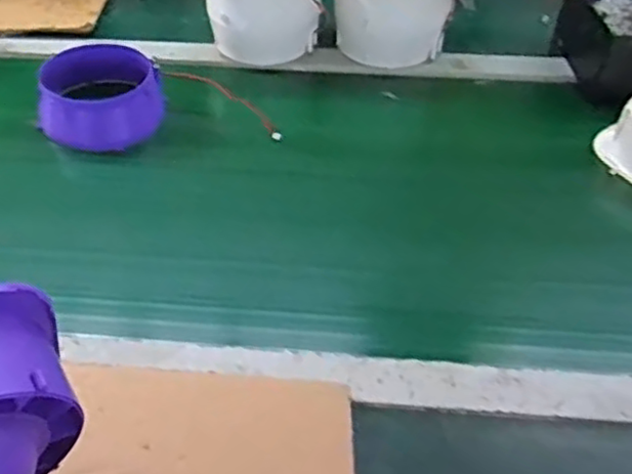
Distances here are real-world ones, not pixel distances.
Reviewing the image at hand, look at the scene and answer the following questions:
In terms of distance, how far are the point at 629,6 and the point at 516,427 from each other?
516mm

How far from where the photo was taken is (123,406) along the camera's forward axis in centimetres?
43.9

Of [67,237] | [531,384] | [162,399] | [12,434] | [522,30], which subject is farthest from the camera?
[522,30]

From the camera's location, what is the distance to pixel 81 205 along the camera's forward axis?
629 millimetres

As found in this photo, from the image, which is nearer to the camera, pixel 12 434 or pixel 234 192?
pixel 12 434

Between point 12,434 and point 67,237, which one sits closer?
point 12,434

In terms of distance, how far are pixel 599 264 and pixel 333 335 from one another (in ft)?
0.828

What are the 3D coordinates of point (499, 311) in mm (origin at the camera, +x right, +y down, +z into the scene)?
(143, 59, 566)

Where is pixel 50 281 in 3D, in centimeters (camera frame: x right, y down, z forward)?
(-22.2, 3.7, 55.1)

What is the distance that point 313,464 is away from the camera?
1.400ft

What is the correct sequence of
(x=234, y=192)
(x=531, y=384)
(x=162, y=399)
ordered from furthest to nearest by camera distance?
(x=234, y=192) > (x=531, y=384) > (x=162, y=399)

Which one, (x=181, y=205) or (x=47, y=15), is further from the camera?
(x=47, y=15)

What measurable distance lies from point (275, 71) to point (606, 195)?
0.367 meters

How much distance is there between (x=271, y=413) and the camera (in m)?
0.451

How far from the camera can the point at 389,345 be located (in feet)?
1.728

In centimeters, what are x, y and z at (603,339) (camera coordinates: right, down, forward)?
(21.2, 7.7, 54.5)

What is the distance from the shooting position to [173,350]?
1.595ft

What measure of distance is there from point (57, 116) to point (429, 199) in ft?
1.238

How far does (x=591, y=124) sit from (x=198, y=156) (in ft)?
1.323

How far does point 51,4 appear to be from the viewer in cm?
84.5

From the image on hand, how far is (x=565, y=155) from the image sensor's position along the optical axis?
71.9 cm

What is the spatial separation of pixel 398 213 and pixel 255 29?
262mm

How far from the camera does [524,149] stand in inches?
28.56
